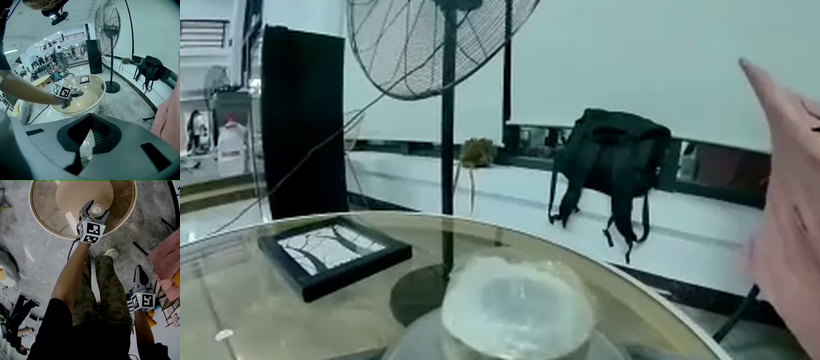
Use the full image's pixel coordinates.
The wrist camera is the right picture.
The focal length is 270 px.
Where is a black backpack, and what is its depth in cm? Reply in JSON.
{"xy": [603, 153], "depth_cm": 100.1}
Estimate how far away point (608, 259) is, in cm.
110.4
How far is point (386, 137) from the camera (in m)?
2.01
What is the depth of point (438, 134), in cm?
174.6
